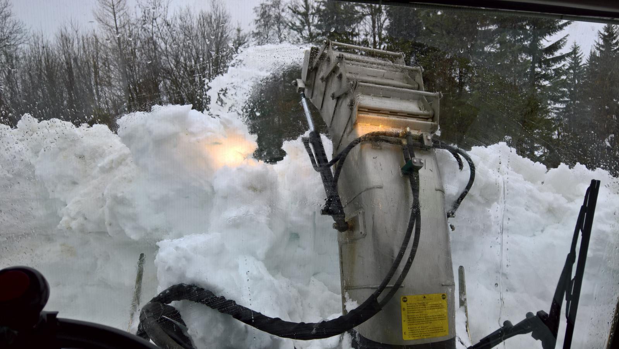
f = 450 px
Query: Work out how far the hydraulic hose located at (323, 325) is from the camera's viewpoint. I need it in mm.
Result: 1525 mm
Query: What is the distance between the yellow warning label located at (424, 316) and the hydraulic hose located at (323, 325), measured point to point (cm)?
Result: 34.4 cm
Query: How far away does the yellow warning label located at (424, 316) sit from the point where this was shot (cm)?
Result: 151.5 cm
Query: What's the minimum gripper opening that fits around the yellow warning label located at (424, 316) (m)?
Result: 0.157 m
